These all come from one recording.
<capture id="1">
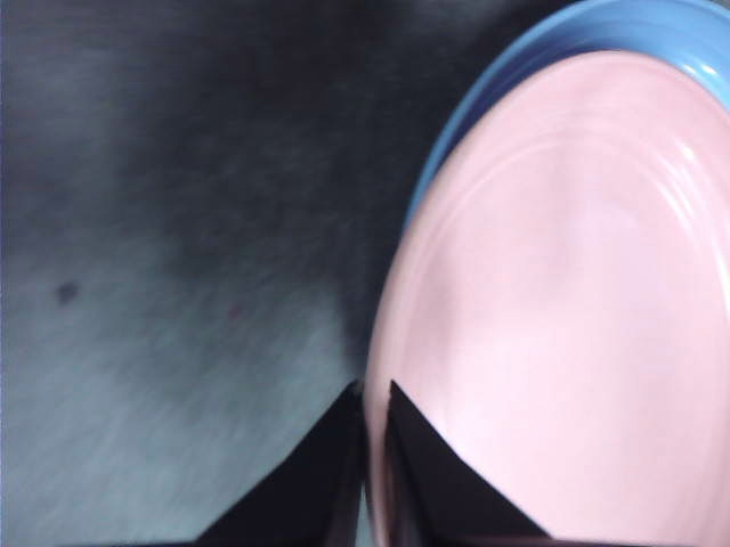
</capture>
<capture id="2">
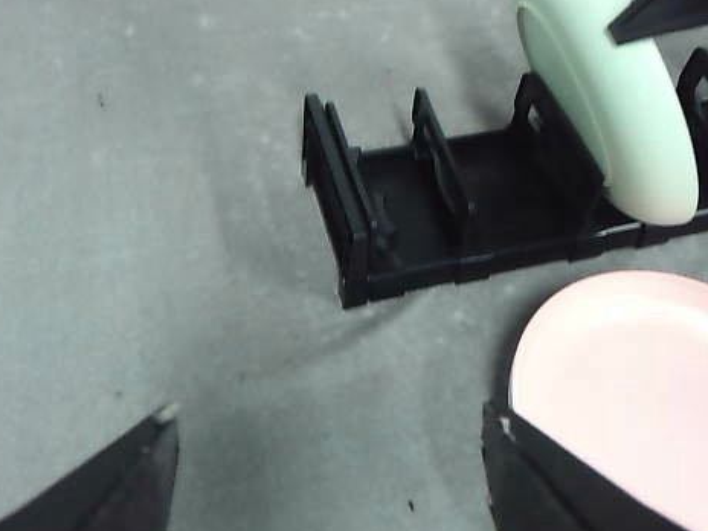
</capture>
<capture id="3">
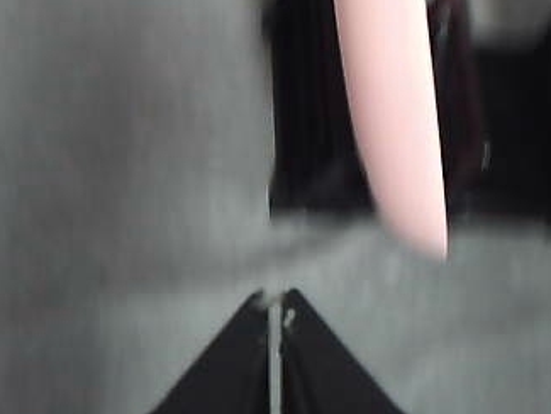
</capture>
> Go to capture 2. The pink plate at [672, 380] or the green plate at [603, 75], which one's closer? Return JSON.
{"estimate": "green plate"}
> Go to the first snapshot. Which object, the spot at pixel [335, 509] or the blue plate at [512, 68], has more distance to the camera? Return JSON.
{"estimate": "blue plate at [512, 68]"}
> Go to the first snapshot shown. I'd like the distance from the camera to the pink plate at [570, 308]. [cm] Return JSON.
{"estimate_cm": 16.8}
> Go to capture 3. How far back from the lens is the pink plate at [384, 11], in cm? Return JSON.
{"estimate_cm": 24.3}
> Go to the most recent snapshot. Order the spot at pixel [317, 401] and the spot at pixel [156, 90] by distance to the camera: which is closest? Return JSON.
{"estimate": "spot at pixel [317, 401]"}
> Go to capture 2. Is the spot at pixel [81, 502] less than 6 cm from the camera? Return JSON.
{"estimate": false}
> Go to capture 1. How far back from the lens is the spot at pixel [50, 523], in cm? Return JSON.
{"estimate_cm": 14.0}
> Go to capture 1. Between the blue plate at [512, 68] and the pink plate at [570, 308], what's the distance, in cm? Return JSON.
{"estimate_cm": 7.7}
